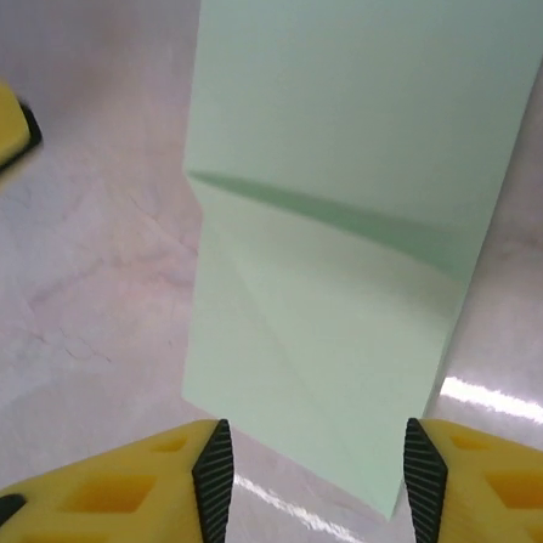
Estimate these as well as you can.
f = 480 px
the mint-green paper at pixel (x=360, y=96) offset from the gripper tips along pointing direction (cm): 7.5
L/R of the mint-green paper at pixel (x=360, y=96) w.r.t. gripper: right
